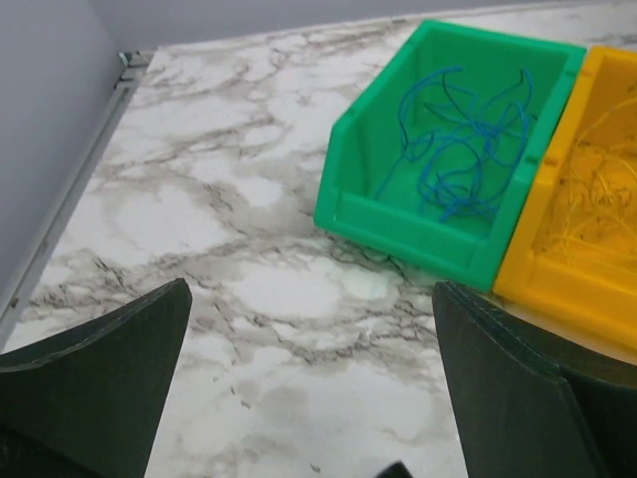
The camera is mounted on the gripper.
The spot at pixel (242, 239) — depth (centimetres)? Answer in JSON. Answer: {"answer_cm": 32.9}
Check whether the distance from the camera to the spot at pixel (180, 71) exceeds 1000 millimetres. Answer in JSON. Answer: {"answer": false}
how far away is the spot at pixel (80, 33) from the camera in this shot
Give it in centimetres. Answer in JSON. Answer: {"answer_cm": 49.5}
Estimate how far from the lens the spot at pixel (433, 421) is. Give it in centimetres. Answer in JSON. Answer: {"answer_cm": 23.1}
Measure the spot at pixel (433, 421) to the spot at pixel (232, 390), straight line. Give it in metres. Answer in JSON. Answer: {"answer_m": 0.117}
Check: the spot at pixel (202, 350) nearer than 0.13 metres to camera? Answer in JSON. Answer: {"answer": false}
